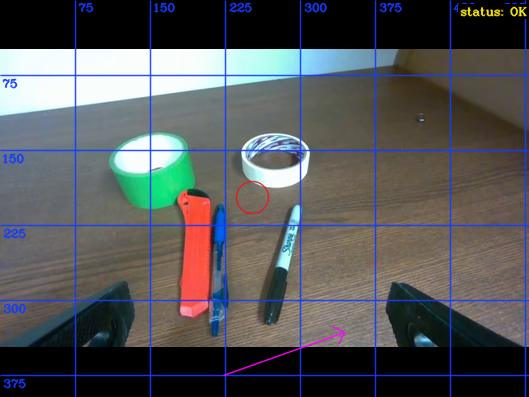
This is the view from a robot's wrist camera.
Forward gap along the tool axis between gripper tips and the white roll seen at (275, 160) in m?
Projected onto the approach axis, the distance from the fingertips to the white roll seen at (275, 160) comes to 0.301 m.
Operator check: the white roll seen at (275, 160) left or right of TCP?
To reach the white roll seen at (275, 160), the hand has to go right.
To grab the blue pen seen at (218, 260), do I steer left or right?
Aligning the TCP with the blue pen seen at (218, 260) requires a shift to the left.
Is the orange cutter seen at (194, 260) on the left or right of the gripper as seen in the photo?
To reach the orange cutter seen at (194, 260), the hand has to go left.
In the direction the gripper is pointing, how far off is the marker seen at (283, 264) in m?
The remaining forward travel before the fingers are even with the marker seen at (283, 264) is 0.129 m.
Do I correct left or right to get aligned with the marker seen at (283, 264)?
To reach the marker seen at (283, 264), the hand has to go right.
